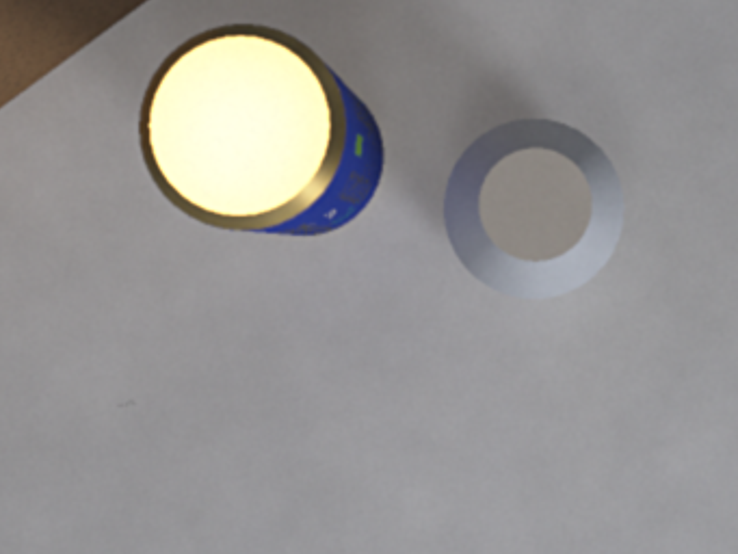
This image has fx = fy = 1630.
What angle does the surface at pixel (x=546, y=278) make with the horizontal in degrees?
60 degrees
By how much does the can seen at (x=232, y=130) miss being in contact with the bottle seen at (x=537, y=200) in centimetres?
2.5cm
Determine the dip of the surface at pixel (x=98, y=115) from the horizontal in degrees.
0 degrees
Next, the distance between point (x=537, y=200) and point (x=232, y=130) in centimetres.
8.2cm
